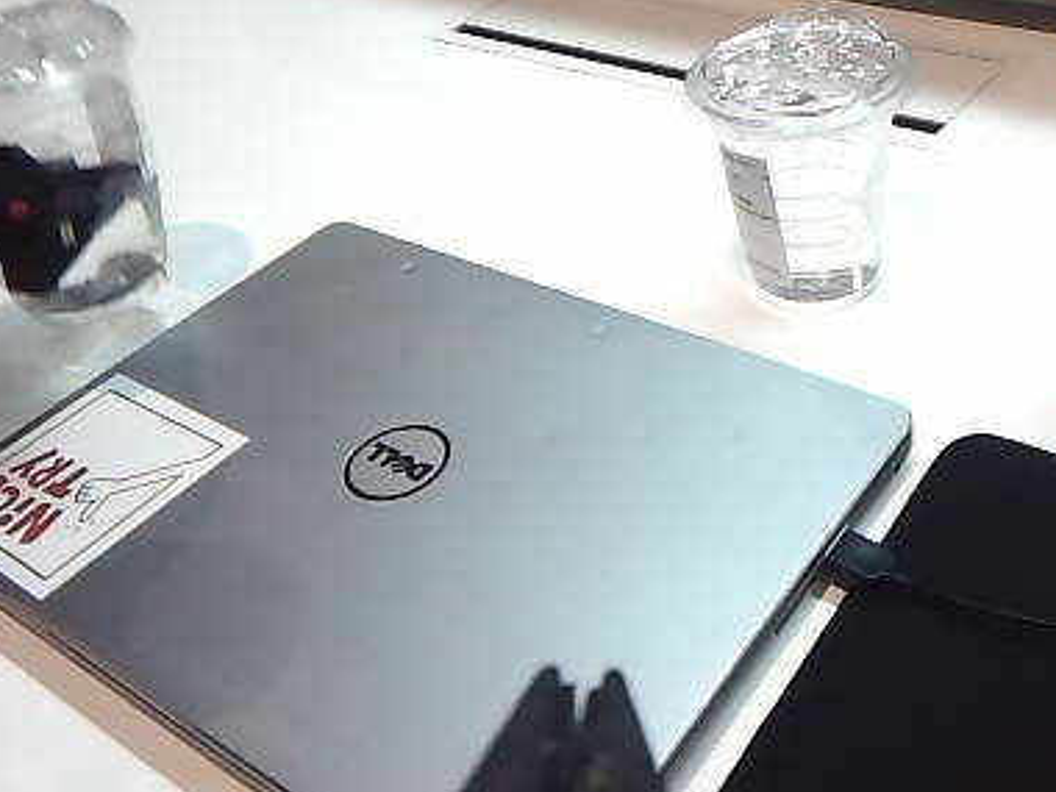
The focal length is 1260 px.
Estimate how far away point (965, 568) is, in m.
0.42
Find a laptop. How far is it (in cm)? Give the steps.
Position in the image: (443, 501)
Edges: (182, 785), (554, 289)
Span in pixels = sqrt((554 - 182)^2 + (785 - 289)^2) = 620 px
Actual span ≈ 23.8 cm
Depth = focal length * actual span / span in pixels = 1260 * 23.8 / 620 = 48.4 cm
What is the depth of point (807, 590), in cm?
42.2
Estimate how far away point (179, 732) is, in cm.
39.9
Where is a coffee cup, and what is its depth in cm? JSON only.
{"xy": [37, 140], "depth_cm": 52.0}
